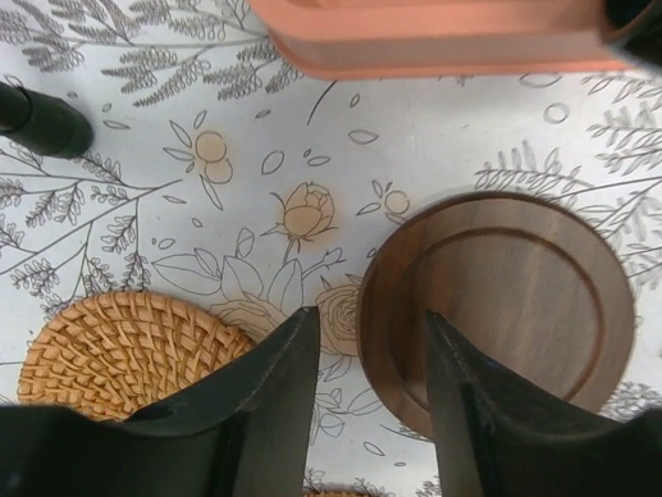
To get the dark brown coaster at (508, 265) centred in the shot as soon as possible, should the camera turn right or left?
Right.
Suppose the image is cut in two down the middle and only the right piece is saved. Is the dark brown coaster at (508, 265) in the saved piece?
Yes.
